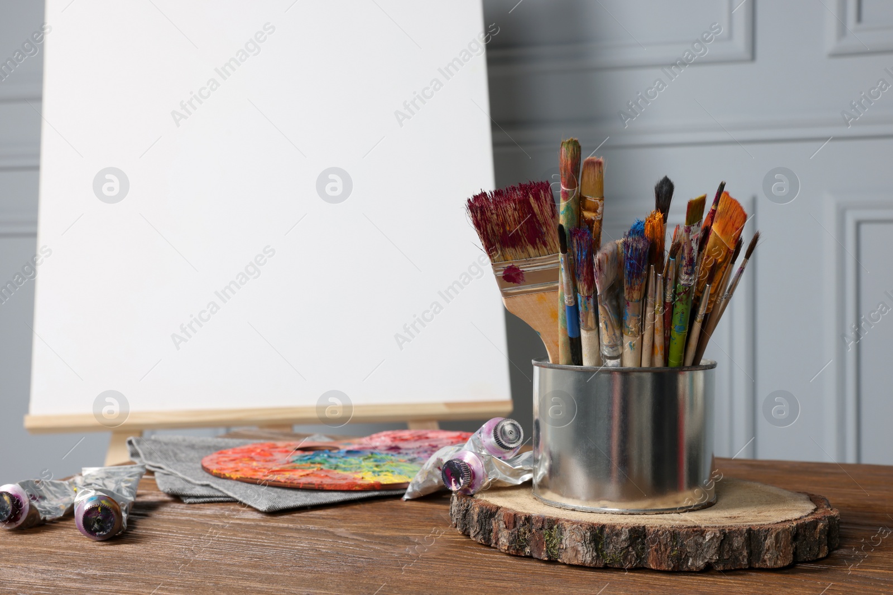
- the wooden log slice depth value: 20 inches
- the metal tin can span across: 4 inches
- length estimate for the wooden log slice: 8 inches
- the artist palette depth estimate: 28 inches
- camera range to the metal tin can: 22 inches
